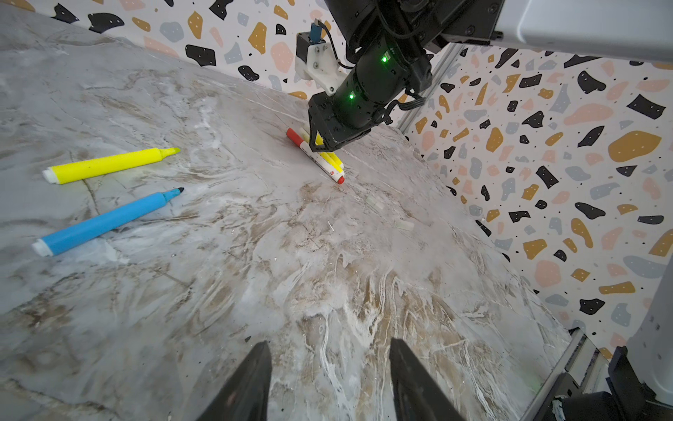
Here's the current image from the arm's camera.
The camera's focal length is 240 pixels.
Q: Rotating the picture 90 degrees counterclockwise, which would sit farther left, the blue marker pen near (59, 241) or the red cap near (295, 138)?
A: The red cap
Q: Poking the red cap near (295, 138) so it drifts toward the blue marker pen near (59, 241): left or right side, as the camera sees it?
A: Right
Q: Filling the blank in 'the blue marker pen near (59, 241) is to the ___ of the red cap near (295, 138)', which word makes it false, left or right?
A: Right
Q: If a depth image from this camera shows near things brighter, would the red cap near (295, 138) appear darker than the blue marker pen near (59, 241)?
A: Yes
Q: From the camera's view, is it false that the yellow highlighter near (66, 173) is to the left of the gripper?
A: No
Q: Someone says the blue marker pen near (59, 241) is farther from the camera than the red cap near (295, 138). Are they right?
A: No
